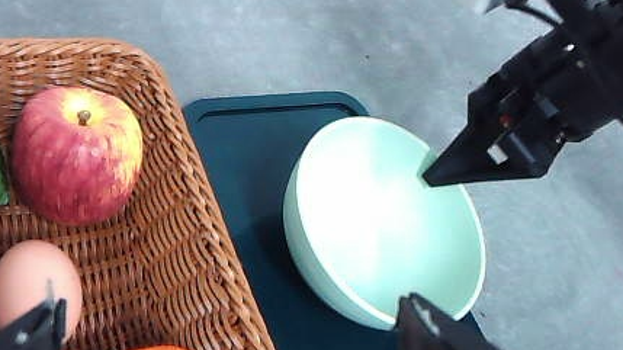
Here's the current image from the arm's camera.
How much is the width of the red-yellow apple at column 79, row 135? A rough figure will do.

7cm.

